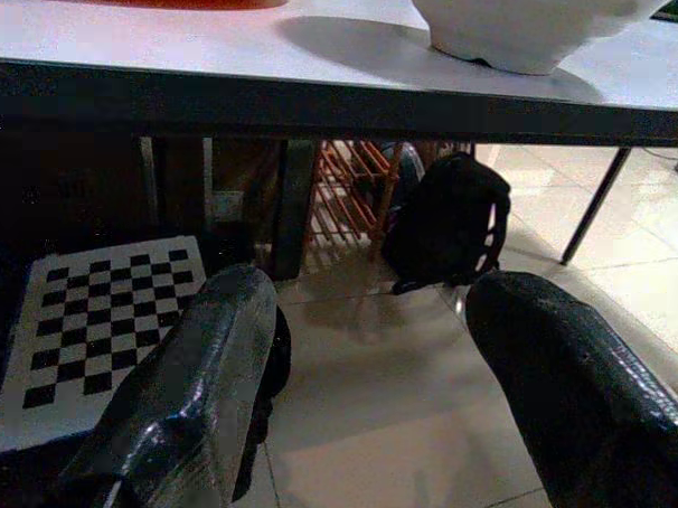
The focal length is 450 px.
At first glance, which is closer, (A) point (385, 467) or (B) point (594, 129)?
(B) point (594, 129)

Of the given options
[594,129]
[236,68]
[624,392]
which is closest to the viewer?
[624,392]

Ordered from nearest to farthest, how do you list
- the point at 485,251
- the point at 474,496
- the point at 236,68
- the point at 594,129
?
the point at 236,68 → the point at 594,129 → the point at 474,496 → the point at 485,251

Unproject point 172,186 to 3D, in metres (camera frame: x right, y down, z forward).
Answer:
(-0.405, -0.165, 1.092)

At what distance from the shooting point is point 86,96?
0.131m

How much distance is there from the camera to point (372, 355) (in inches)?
40.17

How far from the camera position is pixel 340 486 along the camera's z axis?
0.790m

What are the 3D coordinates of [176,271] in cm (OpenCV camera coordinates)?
(-29.0, 3.0, 80.0)

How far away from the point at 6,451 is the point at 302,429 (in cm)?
47.9

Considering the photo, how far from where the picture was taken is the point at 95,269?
78.0 cm

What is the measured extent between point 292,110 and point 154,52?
0.049 m

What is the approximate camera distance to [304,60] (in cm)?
17.2

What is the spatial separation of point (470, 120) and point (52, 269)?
0.808 meters

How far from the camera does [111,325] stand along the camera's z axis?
677 millimetres

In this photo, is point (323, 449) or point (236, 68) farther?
point (323, 449)

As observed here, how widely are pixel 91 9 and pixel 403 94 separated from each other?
0.135 meters

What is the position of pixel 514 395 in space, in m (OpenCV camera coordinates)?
(0.033, 0.027, 0.085)

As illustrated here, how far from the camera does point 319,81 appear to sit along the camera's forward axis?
0.504 feet

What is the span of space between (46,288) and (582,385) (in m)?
0.837

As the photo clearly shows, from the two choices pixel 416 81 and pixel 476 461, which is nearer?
pixel 416 81

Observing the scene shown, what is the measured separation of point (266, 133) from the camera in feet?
0.520

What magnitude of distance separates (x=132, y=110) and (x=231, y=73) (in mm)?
32

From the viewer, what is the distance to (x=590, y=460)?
0.064 meters
